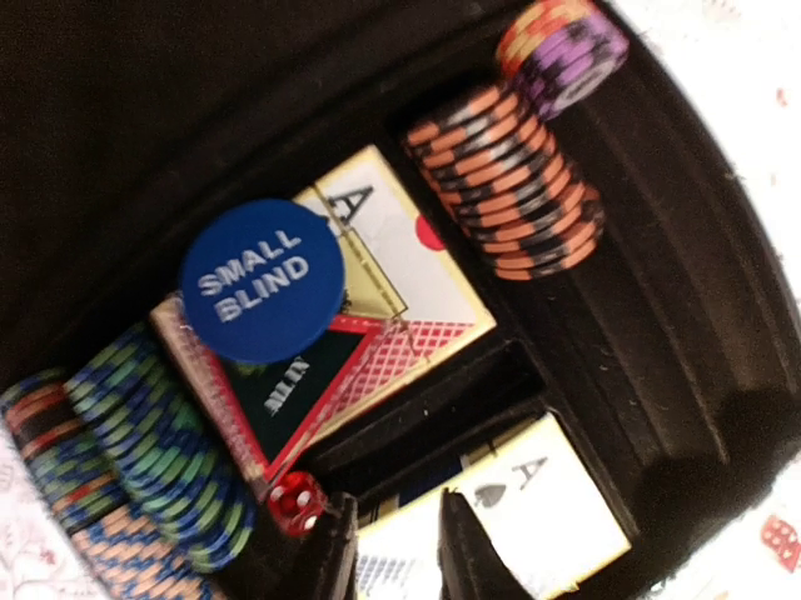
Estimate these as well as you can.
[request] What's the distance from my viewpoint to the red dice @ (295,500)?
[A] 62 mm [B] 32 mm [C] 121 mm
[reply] C
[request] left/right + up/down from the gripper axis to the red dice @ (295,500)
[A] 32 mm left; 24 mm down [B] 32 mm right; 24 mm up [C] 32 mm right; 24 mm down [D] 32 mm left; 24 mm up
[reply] A
